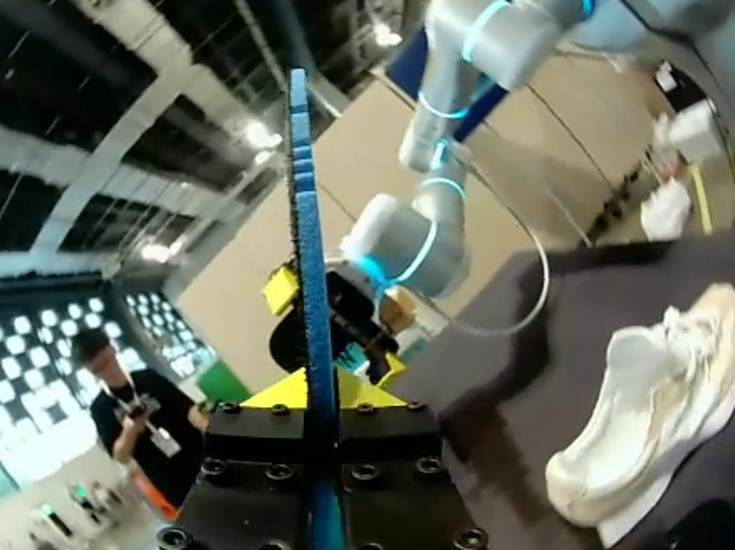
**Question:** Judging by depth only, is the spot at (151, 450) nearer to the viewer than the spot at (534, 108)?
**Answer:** Yes.

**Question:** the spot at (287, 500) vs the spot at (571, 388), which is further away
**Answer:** spot at (571, 388)

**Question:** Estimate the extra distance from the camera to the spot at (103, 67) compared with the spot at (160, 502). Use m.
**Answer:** 1.21

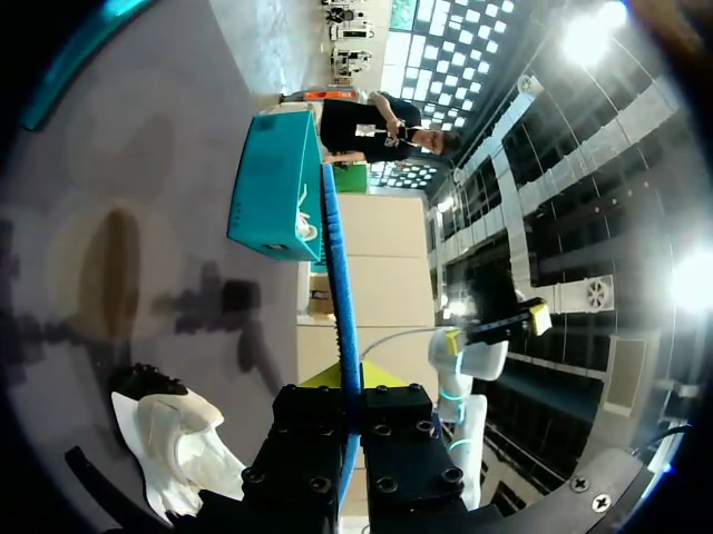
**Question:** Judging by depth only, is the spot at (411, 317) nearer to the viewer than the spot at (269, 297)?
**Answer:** No.

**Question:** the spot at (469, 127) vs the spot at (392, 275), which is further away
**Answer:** spot at (469, 127)

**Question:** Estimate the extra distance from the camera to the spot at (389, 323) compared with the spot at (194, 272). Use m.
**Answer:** 2.05

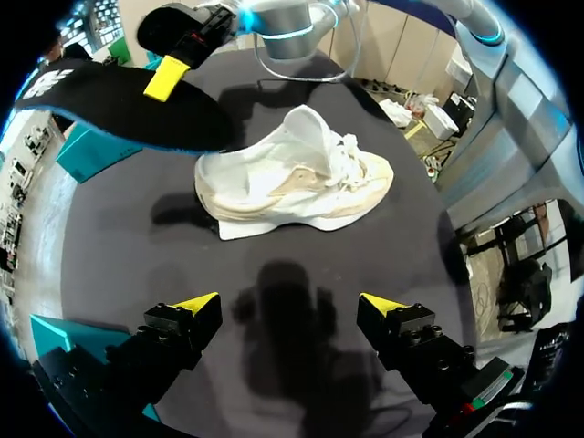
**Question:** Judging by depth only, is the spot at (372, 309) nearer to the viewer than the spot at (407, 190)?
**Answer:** Yes.

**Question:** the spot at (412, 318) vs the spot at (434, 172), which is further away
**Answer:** spot at (434, 172)

